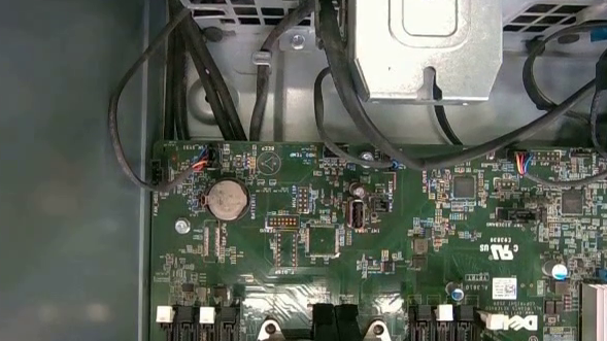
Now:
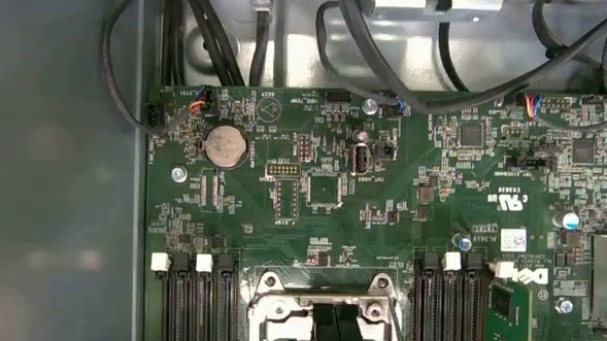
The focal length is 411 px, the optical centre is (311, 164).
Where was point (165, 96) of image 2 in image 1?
[168, 150]
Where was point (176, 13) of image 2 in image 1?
[179, 67]
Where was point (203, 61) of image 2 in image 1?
[205, 113]
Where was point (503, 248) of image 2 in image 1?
[494, 296]
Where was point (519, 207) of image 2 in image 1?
[510, 256]
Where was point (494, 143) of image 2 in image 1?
[486, 195]
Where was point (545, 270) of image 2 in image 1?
[535, 317]
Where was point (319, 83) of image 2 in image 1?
[318, 135]
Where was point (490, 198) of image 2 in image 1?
[482, 248]
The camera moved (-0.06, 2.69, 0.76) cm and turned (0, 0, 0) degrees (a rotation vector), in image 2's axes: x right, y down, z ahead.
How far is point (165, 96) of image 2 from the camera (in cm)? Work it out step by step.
Match in image 1: (168, 150)
Lens distortion: small
Without the rotation = (168, 150) rotated by (0, 0, 0) degrees = (168, 150)
Shift in y = 150 − 96 = 54 px
Pixels from centre = 150 − 164 = -14 px
Depth = (focal length × move down − pixels from centre × move ahead) ÷ shift = (411 × 2.69 − (-14) × 0.76) ÷ 54 = (1105.59 − (-10.64)) ÷ 54 = 1116.23 ÷ 54 = 20.7 cm
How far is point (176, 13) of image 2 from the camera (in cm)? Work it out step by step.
Match in image 1: (179, 67)
Lens distortion: small
Without the rotation = (179, 67) rotated by (0, 0, 0) degrees = (179, 67)
Shift in y = 67 − 13 = 54 px
Pixels from centre = 67 − 164 = -97 px
Depth = (focal length × move down − pixels from centre × move ahead) ÷ shift = (411 × 2.69 − (-97) × 0.76) ÷ 54 = (1105.59 − (-73.72)) ÷ 54 = 1179.31 ÷ 54 = 21.8 cm
